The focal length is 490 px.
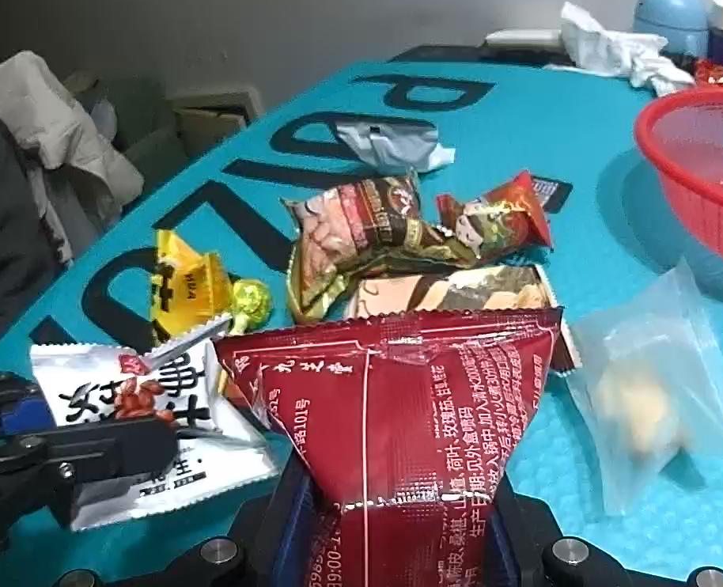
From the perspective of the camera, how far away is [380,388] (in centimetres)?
10.8

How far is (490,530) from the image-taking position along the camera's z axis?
0.083 meters

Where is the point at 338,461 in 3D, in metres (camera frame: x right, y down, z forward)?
(-0.005, 0.034, 0.095)

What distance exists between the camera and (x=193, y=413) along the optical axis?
5.76 inches

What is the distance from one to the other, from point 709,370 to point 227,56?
3.431 feet

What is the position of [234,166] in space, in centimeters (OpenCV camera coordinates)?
(-11.8, -11.8, 43.3)

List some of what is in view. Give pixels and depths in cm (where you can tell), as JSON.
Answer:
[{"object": "clear zip bag", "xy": [659, 399]}, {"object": "dark red packet", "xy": [406, 415], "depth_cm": 10.1}]

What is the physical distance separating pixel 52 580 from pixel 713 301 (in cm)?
36.5

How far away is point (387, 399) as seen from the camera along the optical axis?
10.5cm

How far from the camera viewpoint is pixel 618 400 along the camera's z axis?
161 millimetres

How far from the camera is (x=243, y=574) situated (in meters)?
0.072

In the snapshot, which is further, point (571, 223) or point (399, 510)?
point (571, 223)

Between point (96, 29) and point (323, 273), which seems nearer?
point (323, 273)

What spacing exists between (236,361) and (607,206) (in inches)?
9.82

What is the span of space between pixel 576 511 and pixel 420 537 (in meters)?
0.102

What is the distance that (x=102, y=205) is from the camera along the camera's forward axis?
766mm

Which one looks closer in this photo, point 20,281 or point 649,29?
point 649,29

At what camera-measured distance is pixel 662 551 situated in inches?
5.16
